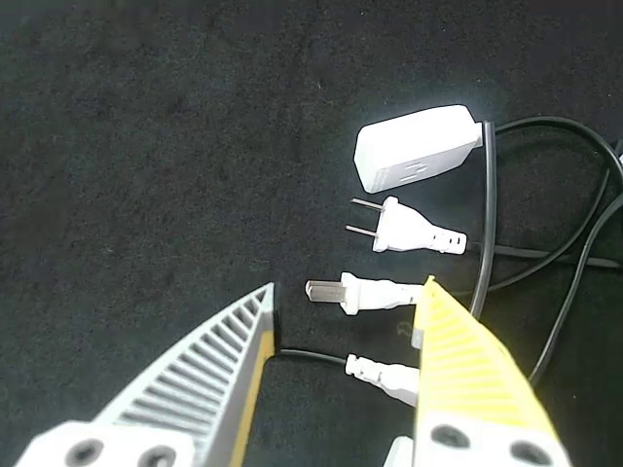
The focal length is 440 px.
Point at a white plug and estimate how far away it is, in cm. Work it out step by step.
Position in the image: (403, 231)
Endpoints: (406, 250), (407, 206)
Span in pixels = √((407 - 406)² + (250 - 206)²) = 44 px
Actual span ≈ 1.9 cm
Distance from the camera = focal length · actual span / span in pixels = 440 · 1.9 / 44 = 19.0 cm
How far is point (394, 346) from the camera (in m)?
0.18
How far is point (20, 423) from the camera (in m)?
0.18
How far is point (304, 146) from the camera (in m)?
0.21
